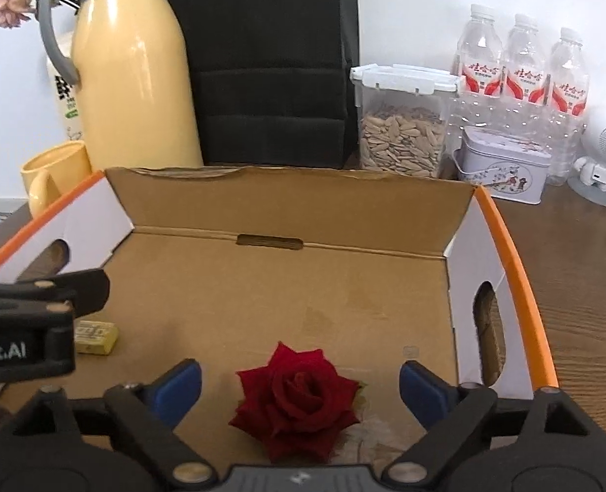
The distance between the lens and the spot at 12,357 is 7.8 centimetres.
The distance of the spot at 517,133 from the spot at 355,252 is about 30.2 centimetres.
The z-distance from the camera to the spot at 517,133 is 40.4 centimetres.
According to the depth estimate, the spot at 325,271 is 27.9 centimetres from the camera.
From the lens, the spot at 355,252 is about 29.7 centimetres away.
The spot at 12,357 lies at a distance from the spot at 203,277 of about 20.1 centimetres.
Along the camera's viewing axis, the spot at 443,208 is 26.0 centimetres out.
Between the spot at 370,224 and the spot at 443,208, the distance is 5.9 centimetres.
